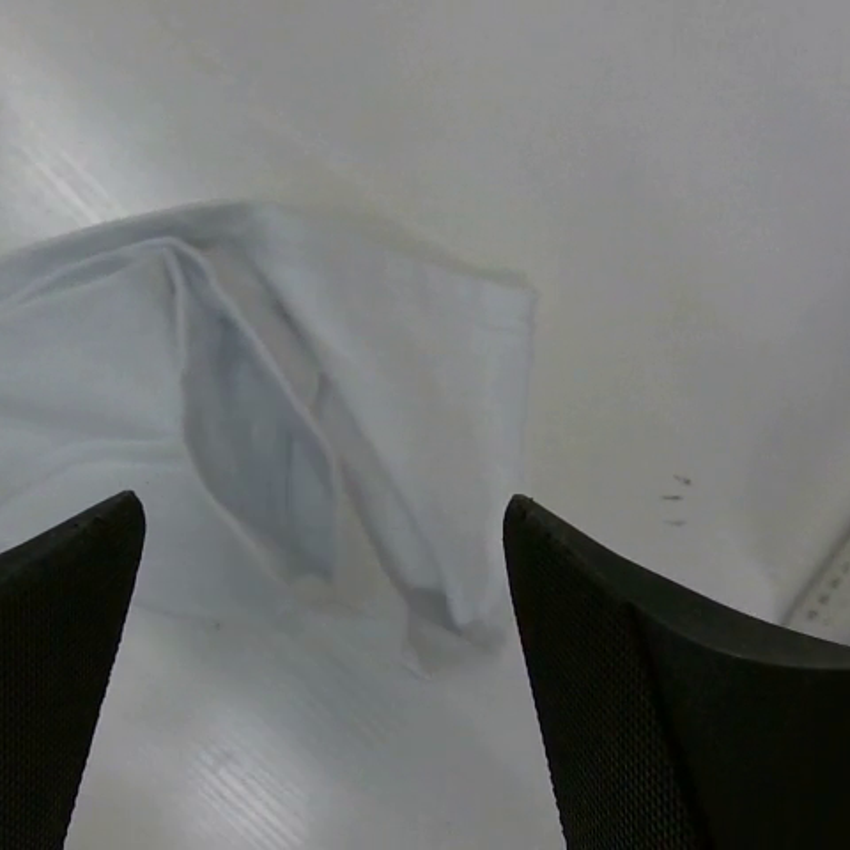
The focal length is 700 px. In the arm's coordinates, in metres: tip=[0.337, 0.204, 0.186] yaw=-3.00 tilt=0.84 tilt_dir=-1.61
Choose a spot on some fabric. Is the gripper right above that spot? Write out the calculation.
Fabric: at (303, 390)
Where the gripper would land: (265, 442)
Error right in the image ≈ 0.017 m
Error up in the image ≈ 0.023 m
Image right, in the arm's axes = (cos(yaw), sin(yaw)) = (cos(-3.00), sin(-3.00)) = (-0.990, -0.141)
Image up, in the arm's axes = (-sin(yaw), cos(yaw)) = (0.141, -0.990)
Move = error right · image right + error up · image up = 0.017 · (-0.990, -0.141) + 0.023 · (0.141, -0.990) = (-0.014, -0.025) m
Goal = tip + move = (0.337, 0.204) + (-0.014, -0.025) = (0.323, 0.179) m
Distance to move = √((-0.014)² + (-0.025)²) = 0.029 m
Lined up (within 0.02 m)? 0.029 ≥ 0.02, so no
